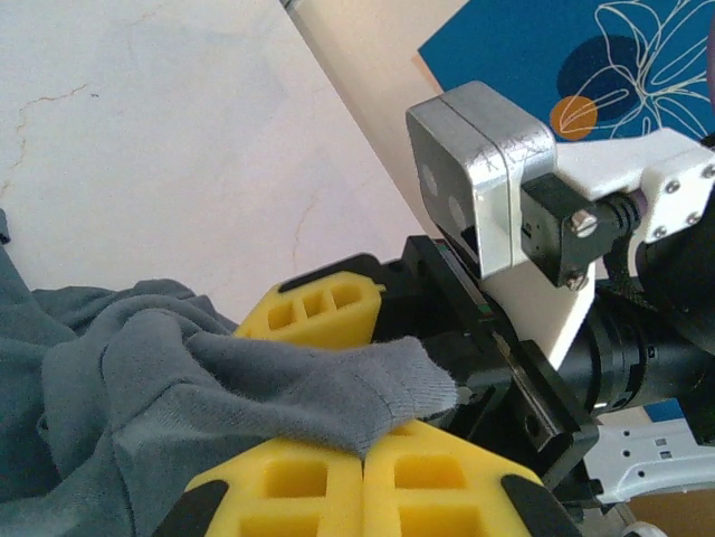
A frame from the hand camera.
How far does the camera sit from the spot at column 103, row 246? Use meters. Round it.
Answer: 0.34 metres
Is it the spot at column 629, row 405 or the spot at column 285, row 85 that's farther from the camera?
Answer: the spot at column 285, row 85
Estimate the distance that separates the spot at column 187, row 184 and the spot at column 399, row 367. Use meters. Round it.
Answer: 0.39 metres
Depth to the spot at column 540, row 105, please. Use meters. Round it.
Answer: 0.63 metres
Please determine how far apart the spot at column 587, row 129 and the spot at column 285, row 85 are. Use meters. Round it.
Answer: 0.43 metres
